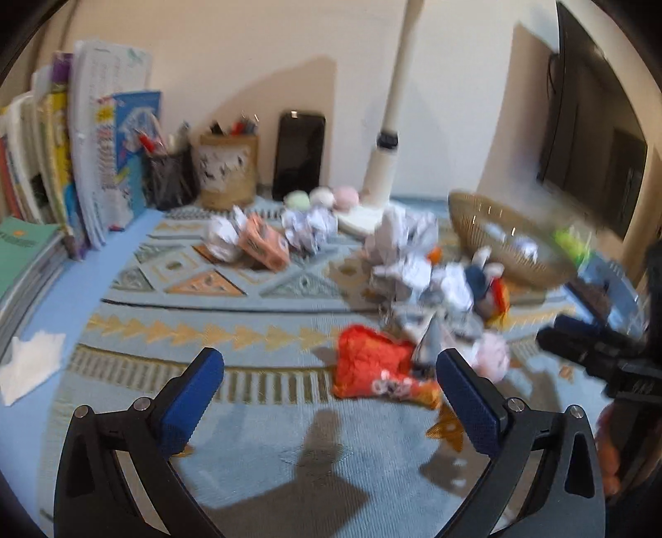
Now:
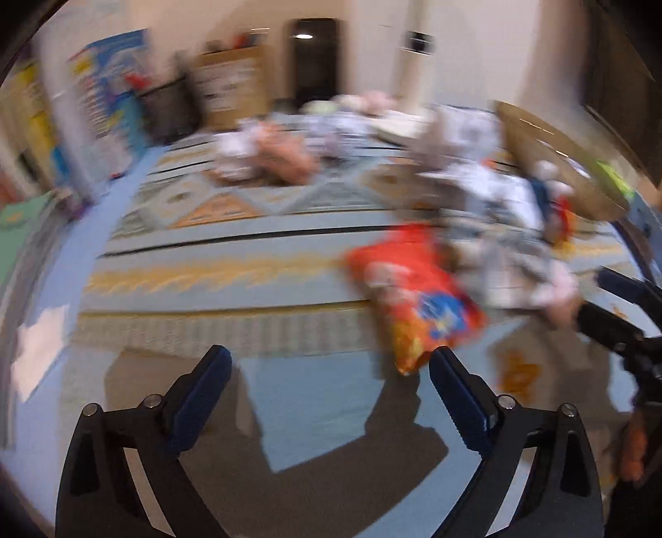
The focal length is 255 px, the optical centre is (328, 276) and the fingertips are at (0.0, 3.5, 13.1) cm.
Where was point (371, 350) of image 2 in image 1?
[328, 404]
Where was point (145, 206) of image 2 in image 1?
[143, 266]
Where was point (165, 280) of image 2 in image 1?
[160, 334]
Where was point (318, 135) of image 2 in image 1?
[293, 229]
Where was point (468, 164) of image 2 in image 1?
[410, 260]
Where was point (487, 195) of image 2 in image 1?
[423, 286]
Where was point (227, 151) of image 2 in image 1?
[218, 232]
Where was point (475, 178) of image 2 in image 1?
[415, 272]
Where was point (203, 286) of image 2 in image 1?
[192, 345]
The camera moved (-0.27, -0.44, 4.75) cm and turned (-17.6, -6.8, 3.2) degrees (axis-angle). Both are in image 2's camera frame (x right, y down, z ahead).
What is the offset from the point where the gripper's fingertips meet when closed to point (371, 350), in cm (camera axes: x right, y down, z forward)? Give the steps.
In image 1: (328, 404)
Lens distortion: too large to triangulate
Depth ≈ 13.1 cm
Right of the camera ≈ 2.3 cm
Down from the camera ≈ 4.0 cm
From the fingertips = (right, down, depth) - fingertips = (2.3, 4.0, 13.1) - (0.0, 3.5, 13.1) = (2.3, 0.5, 0.0) cm
Between the fingers? maybe
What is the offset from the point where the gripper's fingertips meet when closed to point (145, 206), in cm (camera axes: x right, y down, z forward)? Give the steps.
In image 1: (143, 266)
Lens distortion: too large to triangulate
Depth ≈ 20.2 cm
Right of the camera ≈ -18.5 cm
Down from the camera ≈ -7.0 cm
From the fingertips = (right, down, depth) - fingertips = (-18.5, -7.0, 20.2) - (0.0, 3.5, 13.1) = (-18.5, -10.5, 7.1) cm
Between the fingers? no
